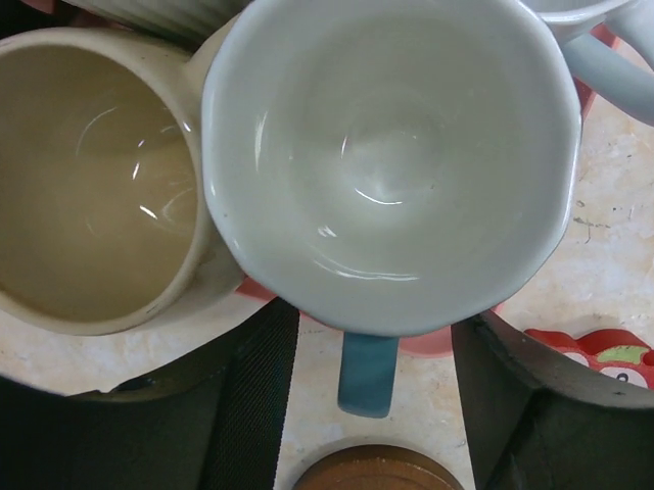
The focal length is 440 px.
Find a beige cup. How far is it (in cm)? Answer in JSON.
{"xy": [76, 227], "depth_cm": 15.4}
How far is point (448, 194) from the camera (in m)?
0.104
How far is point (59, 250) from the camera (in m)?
0.147
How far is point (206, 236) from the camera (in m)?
0.127
